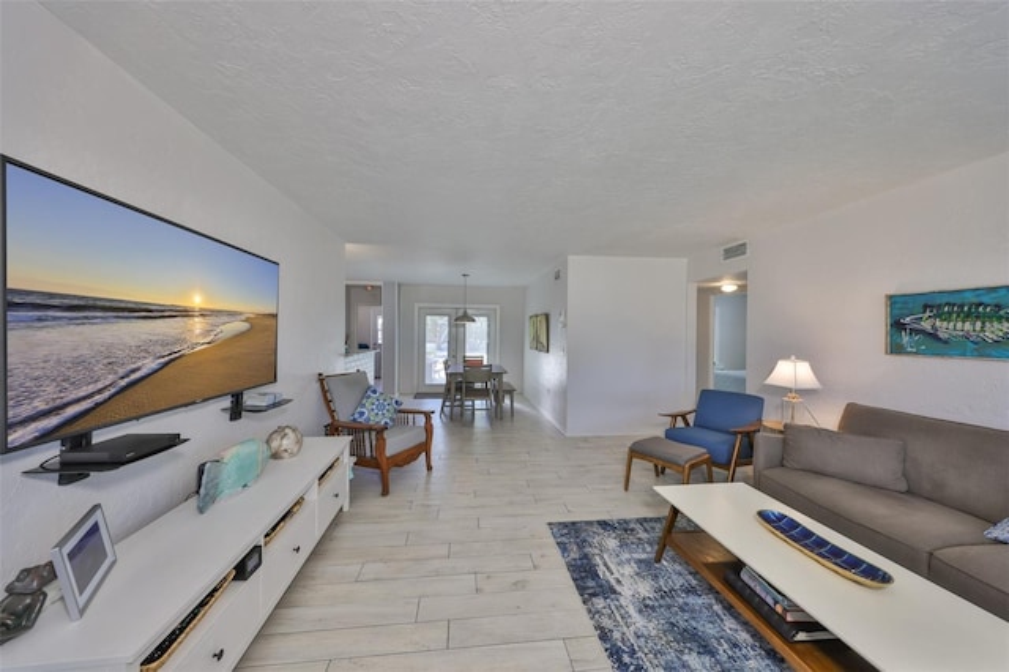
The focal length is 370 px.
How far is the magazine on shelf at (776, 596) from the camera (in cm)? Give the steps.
Endpoints: (743, 565), (814, 623)
Actual size: about 39.0 cm
Apparent size = sqrt((814 - 743)^2 + (623 - 565)^2) = 92 px
Distance from the camera = focal length * actual size / apparent size = 370 * 39.0 / 92 = 156.8 cm
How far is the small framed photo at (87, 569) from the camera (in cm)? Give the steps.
Endpoints: (100, 504), (72, 620)
Actual size: about 35.4 cm
Apparent size = sqrt((100 - 72)^2 + (620 - 504)^2) = 119 px
Distance from the camera = focal length * actual size / apparent size = 370 * 35.4 / 119 = 110.1 cm
